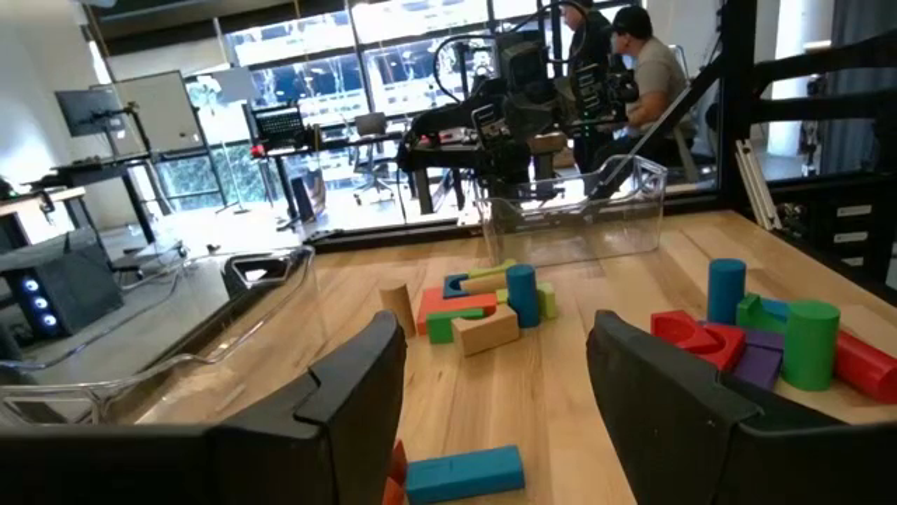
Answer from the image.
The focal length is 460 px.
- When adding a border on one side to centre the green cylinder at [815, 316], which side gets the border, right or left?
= right
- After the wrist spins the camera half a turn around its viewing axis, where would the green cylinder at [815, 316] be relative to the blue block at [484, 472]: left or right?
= left
